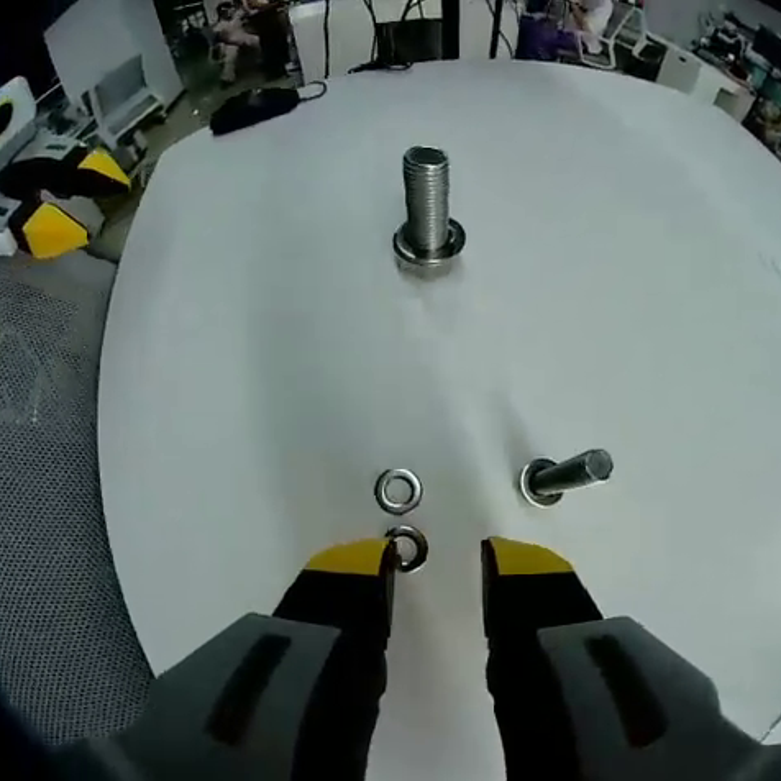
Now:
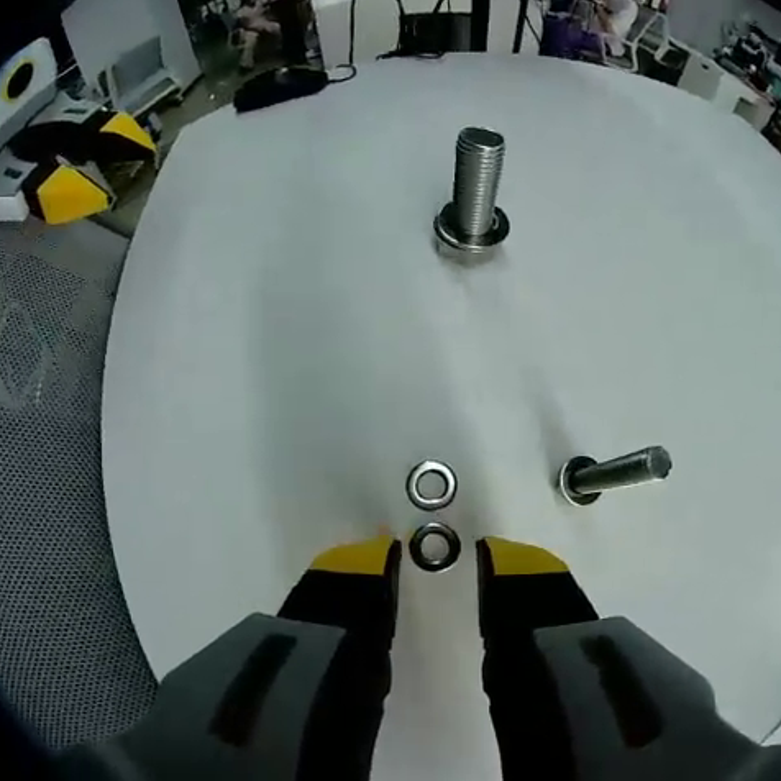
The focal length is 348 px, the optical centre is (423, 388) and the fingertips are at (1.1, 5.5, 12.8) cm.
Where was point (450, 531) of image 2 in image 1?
[418, 533]
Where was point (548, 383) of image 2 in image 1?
[510, 387]
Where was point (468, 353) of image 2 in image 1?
[429, 364]
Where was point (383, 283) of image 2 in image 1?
[347, 300]
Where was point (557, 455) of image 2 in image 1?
[518, 458]
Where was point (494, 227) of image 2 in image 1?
[451, 239]
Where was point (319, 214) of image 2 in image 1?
[288, 235]
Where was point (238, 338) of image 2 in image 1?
[219, 357]
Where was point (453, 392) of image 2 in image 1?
[417, 402]
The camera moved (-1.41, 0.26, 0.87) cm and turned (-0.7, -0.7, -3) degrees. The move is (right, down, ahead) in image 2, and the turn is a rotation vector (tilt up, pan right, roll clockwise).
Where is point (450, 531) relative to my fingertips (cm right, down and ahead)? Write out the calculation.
In image 1: (418, 533)
Lens distortion: too large to triangulate
Depth ≈ 12.7 cm
Right of the camera ≈ 1.0 cm
Down from the camera ≈ 5.5 cm
Offset = (right, down, depth) − fingertips = (1.0, 5.5, 12.7) − (1.1, 5.5, 12.8) = (-0.1, 0.0, -0.1) cm
If I closed now, would that point be between the fingertips? yes
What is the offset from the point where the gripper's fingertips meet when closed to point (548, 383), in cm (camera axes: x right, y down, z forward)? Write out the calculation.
In image 1: (510, 387)
Lens distortion: too large to triangulate
Depth ≈ 14.6 cm
Right of the camera ≈ 5.5 cm
Down from the camera ≈ -0.3 cm
Offset = (right, down, depth) − fingertips = (5.5, -0.3, 14.6) − (1.1, 5.5, 12.8) = (4.4, -5.8, 1.8) cm
If I closed now, would that point be between the fingertips? no
